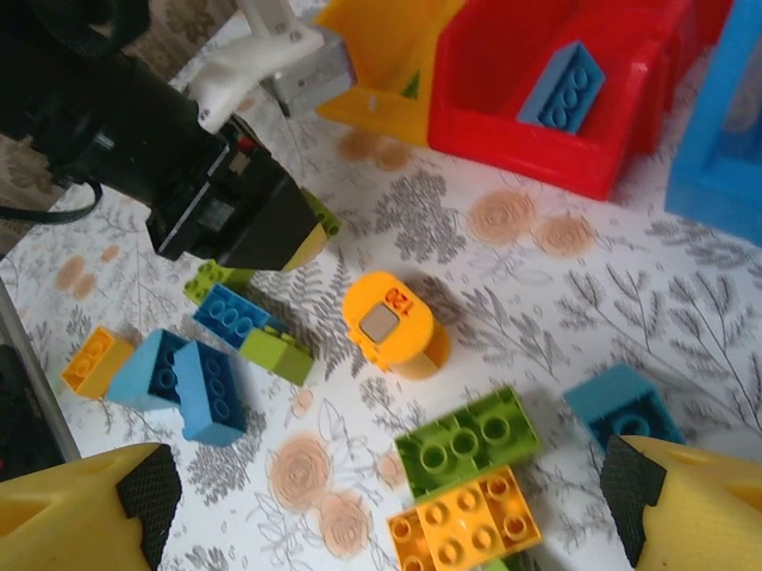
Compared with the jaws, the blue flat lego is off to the right.
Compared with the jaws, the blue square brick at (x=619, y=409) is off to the right.
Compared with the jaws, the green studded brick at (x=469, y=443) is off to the right.
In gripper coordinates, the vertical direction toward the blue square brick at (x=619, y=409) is down.
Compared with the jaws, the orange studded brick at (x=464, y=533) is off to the right.
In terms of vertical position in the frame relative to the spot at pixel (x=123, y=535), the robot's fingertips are further up.
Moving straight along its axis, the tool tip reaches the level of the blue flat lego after 233 millimeters.
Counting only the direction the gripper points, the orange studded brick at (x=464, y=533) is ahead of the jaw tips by 65 millimeters.
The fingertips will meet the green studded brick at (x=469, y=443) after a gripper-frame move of 40 millimeters right, 88 millimeters down and 97 millimeters forward.
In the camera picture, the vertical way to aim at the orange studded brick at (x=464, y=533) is down.
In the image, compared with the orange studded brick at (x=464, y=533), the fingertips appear higher.
